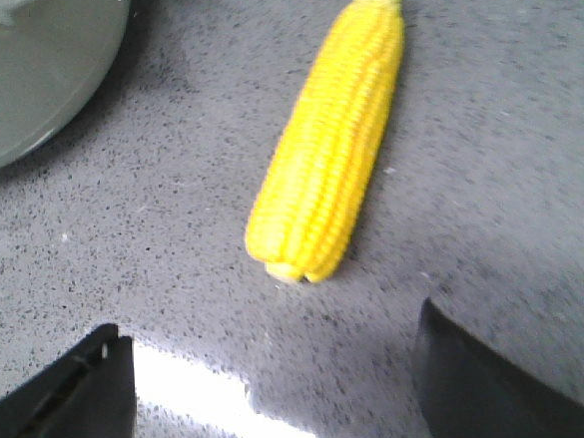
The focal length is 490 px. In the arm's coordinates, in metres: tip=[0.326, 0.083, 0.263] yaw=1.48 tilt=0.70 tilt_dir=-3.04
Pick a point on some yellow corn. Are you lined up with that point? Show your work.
Yellow corn: at (300, 224)
Spot straight below the gripper: (319, 371)
Error right in the image ≈ -0.001 m
Error up in the image ≈ 0.066 m
Image right, in the arm's axes = (cos(yaw), sin(yaw)) = (cos(1.48), sin(1.48)) = (0.091, 0.996)
Image up, in the arm's axes = (-sin(yaw), cos(yaw)) = (-0.996, 0.091)
Move = error right × image right + error up × image up = -0.001 × (0.091, 0.996) + 0.066 × (-0.996, 0.091) = (-0.066, 0.005) m
Target = tip + move = (0.326, 0.083) + (-0.066, 0.005) = (0.260, 0.088) m
Length of the move = √((-0.066)² + 0.005²) = 0.066 m
Lined up (within 0.02 m)? 0.066 ≥ 0.02, so no
